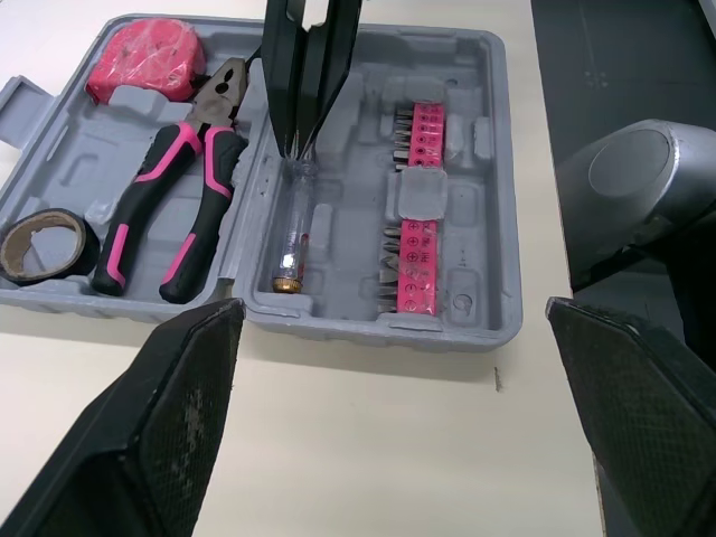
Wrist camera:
The nearer to the camera, of the pink tape measure at (139, 68) and the black tape roll at (44, 243), is the black tape roll.
The nearer to the camera, of the spot at pixel (210, 293) and the spot at pixel (427, 116), is the spot at pixel (210, 293).
The nearer to the camera, of the spot at pixel (688, 324) and the spot at pixel (3, 412), is the spot at pixel (3, 412).
The nearer to the camera, of the spot at pixel (611, 252) and the spot at pixel (326, 47), is the spot at pixel (326, 47).
The distance from the camera to the spot at pixel (280, 363) is 7.4 inches.
Between the black tape roll at (44, 243) and the spot at pixel (280, 363), the distance is 5.1 inches.
